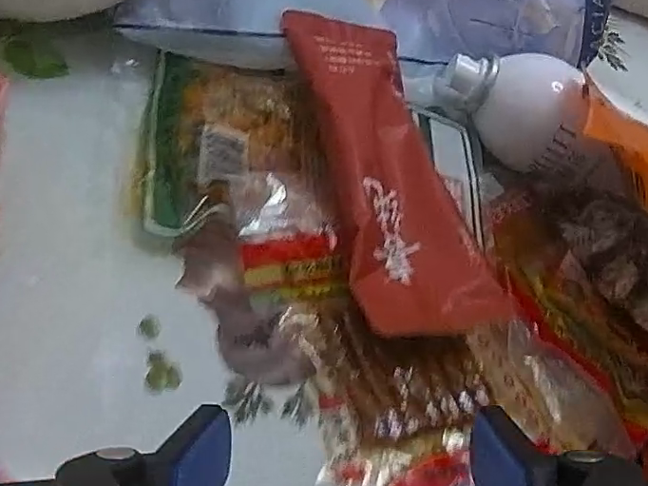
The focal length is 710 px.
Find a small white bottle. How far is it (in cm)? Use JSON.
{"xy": [524, 103], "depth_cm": 31.4}
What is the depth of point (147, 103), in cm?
27.1
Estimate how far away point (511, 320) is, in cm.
26.9
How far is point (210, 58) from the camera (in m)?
0.28
